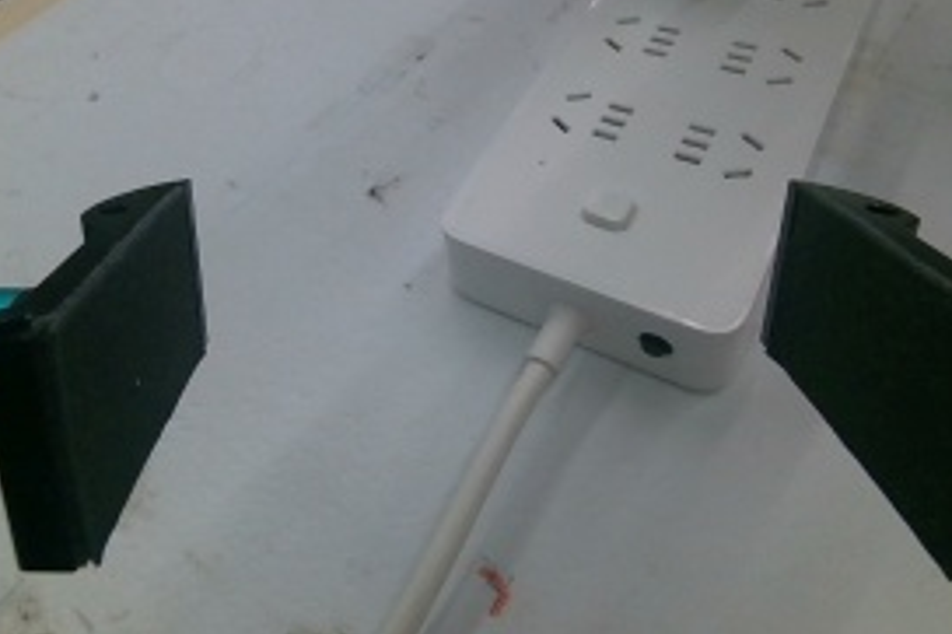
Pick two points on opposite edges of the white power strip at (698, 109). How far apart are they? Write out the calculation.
True size ≈ 8.1 cm
Opposite edges: (562, 60), (809, 150)
Apparent size = sqrt((809 - 562)^2 + (150 - 60)^2) = 263 px
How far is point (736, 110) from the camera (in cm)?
22.9
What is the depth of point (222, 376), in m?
0.23
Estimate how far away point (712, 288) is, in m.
0.19
